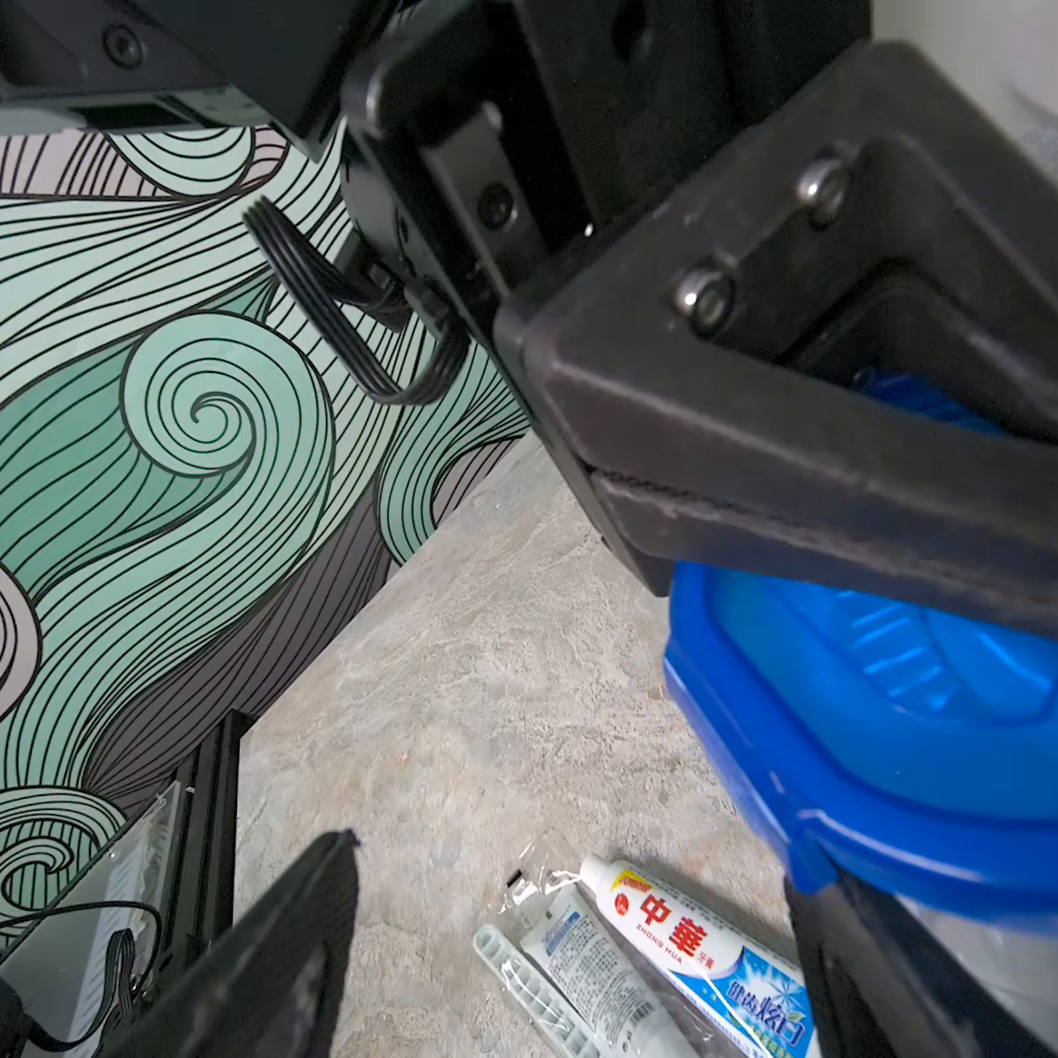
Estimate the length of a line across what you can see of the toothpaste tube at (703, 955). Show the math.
Physical span ~ 2.5 cm
Opposite edges: (675, 985), (731, 928)
Span in pixels = sqrt((731 - 675)**2 + (985 - 928)**2) = 80 px
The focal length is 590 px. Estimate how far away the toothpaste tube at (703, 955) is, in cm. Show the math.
Distance = focal length * physical span / span in pixels = 590 * 2.5 / 80 = 18.4 cm
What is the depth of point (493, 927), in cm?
24.8
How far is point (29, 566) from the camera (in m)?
0.460
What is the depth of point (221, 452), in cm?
49.8
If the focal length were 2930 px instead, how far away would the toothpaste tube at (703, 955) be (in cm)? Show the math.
Distance = focal length * physical span / span in pixels = 2930 * 2.5 / 80 = 91.6 cm
